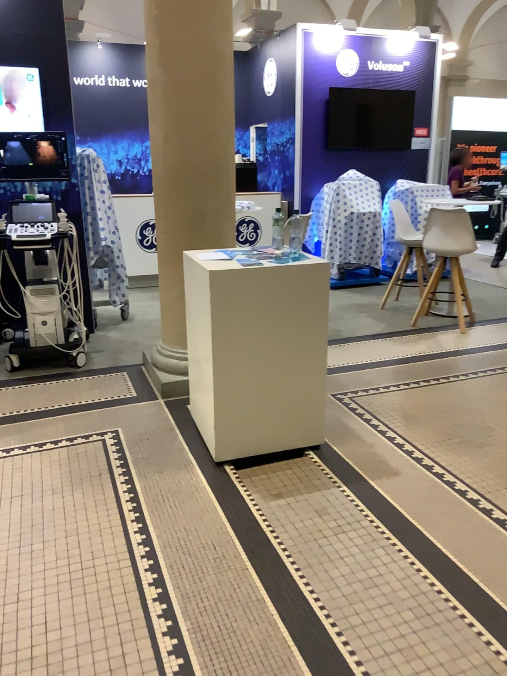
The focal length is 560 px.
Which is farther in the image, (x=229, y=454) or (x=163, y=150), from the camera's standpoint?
(x=163, y=150)

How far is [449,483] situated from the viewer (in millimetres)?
2609

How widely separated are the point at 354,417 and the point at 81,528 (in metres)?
1.67

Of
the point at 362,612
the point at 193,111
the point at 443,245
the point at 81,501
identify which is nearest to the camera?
the point at 362,612

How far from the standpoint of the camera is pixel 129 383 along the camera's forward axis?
12.6 ft

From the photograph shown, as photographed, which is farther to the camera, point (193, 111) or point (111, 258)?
point (111, 258)

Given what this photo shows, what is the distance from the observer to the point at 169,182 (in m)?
3.40

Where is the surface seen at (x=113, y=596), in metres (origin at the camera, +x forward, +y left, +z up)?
(1.94, 0.48, -0.92)

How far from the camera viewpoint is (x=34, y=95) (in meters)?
4.30

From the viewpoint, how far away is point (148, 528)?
7.53 feet

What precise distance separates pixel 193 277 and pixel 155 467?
0.97 meters

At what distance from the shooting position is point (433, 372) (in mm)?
3977

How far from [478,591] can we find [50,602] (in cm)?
147

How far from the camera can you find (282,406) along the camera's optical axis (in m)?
2.82

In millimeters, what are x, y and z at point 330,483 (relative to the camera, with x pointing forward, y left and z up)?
(2631, -364, -715)

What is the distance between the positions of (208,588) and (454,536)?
999mm

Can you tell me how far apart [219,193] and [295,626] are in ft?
8.33

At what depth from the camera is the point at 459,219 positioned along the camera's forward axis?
4.83 metres

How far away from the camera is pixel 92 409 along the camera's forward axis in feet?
11.3

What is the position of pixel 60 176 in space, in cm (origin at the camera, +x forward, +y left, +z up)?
(413, 141, 113)

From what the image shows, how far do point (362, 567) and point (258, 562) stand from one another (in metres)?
0.38

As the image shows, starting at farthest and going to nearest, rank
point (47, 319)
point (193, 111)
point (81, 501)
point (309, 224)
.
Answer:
point (47, 319)
point (193, 111)
point (309, 224)
point (81, 501)
